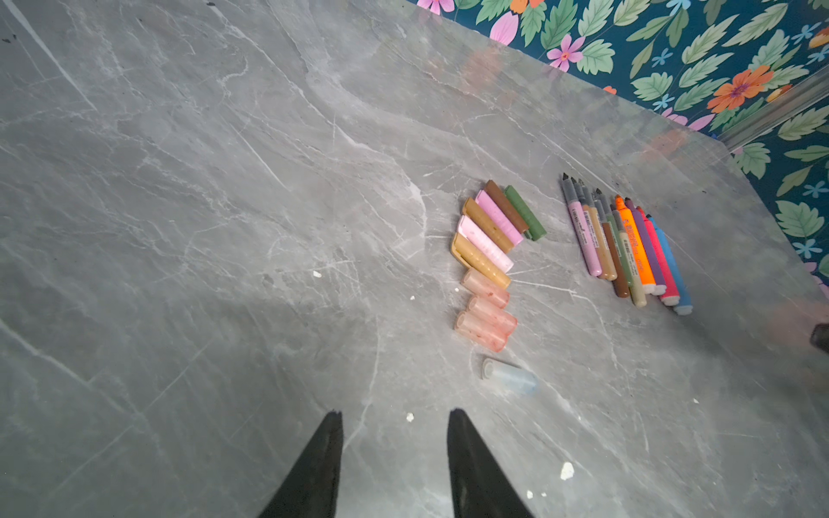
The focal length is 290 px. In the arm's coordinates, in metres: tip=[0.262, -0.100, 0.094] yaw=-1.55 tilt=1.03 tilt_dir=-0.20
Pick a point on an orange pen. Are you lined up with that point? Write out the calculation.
Orange pen: at (649, 283)
Spot straight below the gripper: (344, 436)
Error right in the picture ≈ 0.304 m
Error up in the picture ≈ 0.127 m
Picture right, in the arm's axes = (cos(yaw), sin(yaw)) = (cos(-1.55), sin(-1.55)) = (0.021, -1.000)
Picture up, in the arm's axes = (-sin(yaw), cos(yaw)) = (1.000, 0.021)
Move = error right × picture right + error up × picture up = 0.304 × (0.021, -1.000) + 0.127 × (1.000, 0.021) = (0.133, -0.301) m
Goal = tip + move = (0.262, -0.100) + (0.133, -0.301) = (0.395, -0.401) m
Length of the move = √(0.133² + (-0.301)²) = 0.329 m
Lined up (within 0.02 m)? 0.329 ≥ 0.02, so no
